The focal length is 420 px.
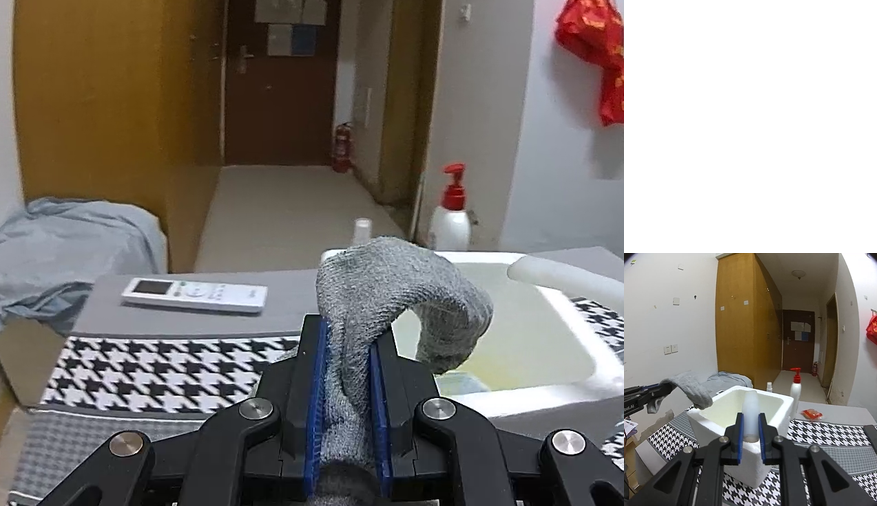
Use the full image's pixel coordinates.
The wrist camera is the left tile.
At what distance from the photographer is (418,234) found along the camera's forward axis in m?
2.425

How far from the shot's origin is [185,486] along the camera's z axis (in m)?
0.062

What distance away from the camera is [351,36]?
11.626 ft

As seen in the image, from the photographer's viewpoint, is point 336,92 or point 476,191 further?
point 336,92

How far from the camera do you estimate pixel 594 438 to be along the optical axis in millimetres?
188

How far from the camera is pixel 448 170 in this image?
459 millimetres

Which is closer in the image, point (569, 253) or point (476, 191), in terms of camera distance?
point (569, 253)

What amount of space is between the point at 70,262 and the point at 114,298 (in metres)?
0.682

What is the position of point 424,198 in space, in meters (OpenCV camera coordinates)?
(0.629, -0.303, 2.304)

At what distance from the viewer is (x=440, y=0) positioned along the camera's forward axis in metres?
1.880

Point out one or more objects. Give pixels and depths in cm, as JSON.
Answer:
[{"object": "white foam box", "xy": [583, 344], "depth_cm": 21.6}, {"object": "grey sock", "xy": [397, 296], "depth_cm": 11.7}]

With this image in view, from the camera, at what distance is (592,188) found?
151.8 cm

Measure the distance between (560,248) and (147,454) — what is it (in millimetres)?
1910

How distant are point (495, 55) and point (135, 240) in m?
1.527

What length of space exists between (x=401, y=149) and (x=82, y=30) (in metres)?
2.253

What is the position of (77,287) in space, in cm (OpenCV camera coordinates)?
(-62.5, 10.1, 100.6)

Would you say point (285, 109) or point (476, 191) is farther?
point (285, 109)

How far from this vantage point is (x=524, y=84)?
4.289ft
